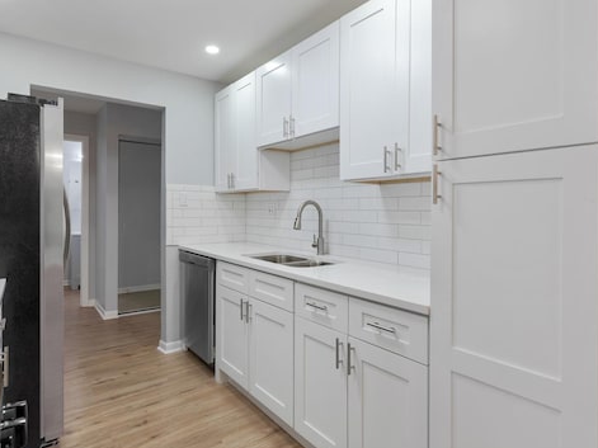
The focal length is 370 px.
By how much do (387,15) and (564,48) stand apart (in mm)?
1058

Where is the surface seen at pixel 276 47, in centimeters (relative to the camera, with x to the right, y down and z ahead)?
(-18, -140, 291)

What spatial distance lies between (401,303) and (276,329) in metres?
0.93

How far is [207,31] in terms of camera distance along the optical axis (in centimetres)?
265

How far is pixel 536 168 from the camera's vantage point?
100 cm

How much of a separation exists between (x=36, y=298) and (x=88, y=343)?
1948 millimetres

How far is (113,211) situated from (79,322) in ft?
4.26

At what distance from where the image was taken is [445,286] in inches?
48.0

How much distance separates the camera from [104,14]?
2404 mm

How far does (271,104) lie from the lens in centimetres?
270

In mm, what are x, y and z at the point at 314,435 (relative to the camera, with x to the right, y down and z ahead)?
(73, 1013, 1834)

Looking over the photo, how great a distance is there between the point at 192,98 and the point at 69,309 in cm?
318

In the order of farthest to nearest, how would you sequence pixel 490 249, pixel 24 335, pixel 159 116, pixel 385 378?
1. pixel 159 116
2. pixel 24 335
3. pixel 385 378
4. pixel 490 249

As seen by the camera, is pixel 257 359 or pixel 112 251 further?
pixel 112 251

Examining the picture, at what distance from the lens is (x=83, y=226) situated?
4.91m

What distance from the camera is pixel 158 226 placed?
5.35 metres

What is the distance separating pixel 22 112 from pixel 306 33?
183 cm

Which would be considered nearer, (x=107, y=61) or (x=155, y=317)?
(x=107, y=61)

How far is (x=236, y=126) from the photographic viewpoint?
3.16m

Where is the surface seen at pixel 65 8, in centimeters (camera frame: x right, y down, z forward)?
(-149, -137, 233)

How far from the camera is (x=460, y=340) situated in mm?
1186

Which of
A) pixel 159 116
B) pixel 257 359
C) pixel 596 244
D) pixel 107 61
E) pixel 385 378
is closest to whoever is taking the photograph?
pixel 596 244

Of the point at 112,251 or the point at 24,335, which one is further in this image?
the point at 112,251
